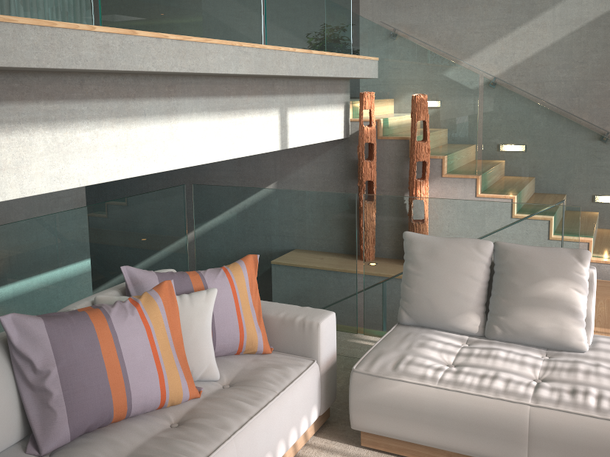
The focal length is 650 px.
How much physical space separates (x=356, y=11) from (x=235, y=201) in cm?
661

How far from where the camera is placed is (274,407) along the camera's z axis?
108 inches

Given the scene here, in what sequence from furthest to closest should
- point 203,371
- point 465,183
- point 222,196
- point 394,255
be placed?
point 465,183, point 222,196, point 394,255, point 203,371

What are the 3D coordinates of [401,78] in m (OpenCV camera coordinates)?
(0.93, -1.45, 6.20)

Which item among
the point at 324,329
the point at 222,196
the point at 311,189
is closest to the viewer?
the point at 324,329

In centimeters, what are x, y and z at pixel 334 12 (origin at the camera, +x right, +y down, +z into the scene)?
(26, -193, 569)

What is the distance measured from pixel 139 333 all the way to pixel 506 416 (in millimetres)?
1525

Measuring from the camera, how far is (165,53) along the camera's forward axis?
3332mm

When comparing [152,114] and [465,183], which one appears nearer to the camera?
[152,114]

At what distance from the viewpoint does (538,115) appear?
573 cm

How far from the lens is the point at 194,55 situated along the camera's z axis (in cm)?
356

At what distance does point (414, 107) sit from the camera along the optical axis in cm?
593

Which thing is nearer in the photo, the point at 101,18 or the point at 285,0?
the point at 101,18

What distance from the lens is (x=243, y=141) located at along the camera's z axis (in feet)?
15.2

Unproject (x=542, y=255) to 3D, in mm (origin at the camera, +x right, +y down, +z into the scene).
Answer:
(1185, 132, 3278)

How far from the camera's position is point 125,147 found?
11.6 feet

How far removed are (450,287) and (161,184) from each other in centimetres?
491

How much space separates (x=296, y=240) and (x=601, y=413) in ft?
7.98

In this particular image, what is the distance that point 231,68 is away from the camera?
3.90 metres

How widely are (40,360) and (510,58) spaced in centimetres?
604

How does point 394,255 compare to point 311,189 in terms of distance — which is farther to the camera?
point 311,189

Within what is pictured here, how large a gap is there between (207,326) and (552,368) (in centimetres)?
157

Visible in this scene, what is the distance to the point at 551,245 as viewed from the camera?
386 centimetres
